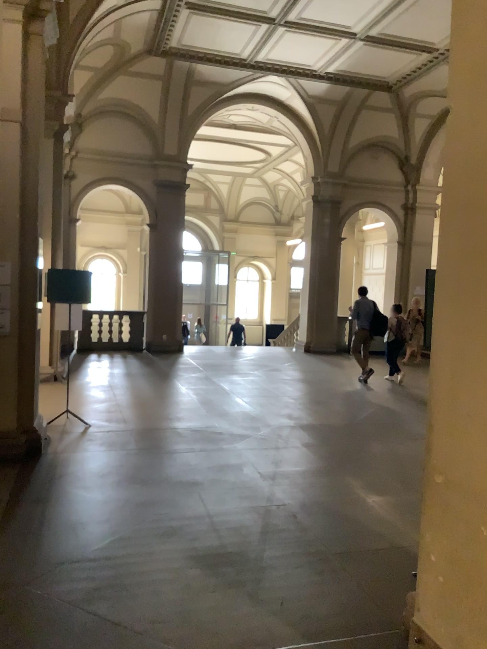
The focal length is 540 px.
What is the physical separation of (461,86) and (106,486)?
374cm

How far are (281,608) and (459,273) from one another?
1.93m

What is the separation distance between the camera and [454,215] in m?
2.27

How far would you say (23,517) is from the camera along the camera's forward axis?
12.3ft

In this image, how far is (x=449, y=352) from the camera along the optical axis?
2.27m

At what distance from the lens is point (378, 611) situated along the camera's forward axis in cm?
284

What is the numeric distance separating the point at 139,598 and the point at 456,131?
2.73 m

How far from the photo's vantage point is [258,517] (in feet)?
12.9

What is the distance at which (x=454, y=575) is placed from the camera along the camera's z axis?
2162mm

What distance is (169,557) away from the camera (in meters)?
3.30

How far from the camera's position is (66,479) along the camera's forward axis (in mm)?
4480

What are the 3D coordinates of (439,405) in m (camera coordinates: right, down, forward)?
(0.84, 0.38, 2.31)

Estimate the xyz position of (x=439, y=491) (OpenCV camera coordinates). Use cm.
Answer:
(82, 73, 227)

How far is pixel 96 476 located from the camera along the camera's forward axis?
15.1 feet

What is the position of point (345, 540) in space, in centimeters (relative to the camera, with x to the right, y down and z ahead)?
(69, 149, 363)

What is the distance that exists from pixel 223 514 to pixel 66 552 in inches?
44.7
